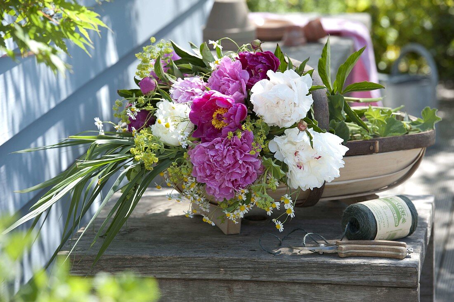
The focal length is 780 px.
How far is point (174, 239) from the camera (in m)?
1.25
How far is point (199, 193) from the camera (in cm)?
119.6
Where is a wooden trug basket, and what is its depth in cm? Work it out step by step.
Location: (358, 166)
Edge pixels: (198, 210), (434, 137)
Size in the image = √((434 - 198)² + (210 - 137)²) = 247 px
Actual size ≈ 40.6 cm
Depth = focal length × actual size / size in the image = 780 × 40.6 / 247 = 128.2 cm
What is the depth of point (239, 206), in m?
1.18
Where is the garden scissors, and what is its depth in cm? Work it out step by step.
Location: (360, 248)
Edge pixels: (289, 246), (412, 249)
Size in the image = √((412 - 289)² + (249 - 246)²) = 123 px
Actual size ≈ 18.2 cm
Depth = focal length × actual size / size in the image = 780 × 18.2 / 123 = 115.4 cm
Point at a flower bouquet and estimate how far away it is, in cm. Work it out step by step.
Location: (219, 136)
Edge pixels: (22, 190), (435, 111)
Size in the image = √((435 - 22)² + (190 - 111)²) = 420 px
Actual size ≈ 62.7 cm
Depth = focal length × actual size / size in the image = 780 × 62.7 / 420 = 116.4 cm
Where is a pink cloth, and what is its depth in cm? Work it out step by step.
Location: (342, 31)
Edge pixels: (250, 12), (377, 72)
Size in the image = √((377 - 250)² + (72 - 12)²) = 140 px
Actual size ≈ 47.4 cm
Depth = focal length × actual size / size in the image = 780 × 47.4 / 140 = 264.1 cm
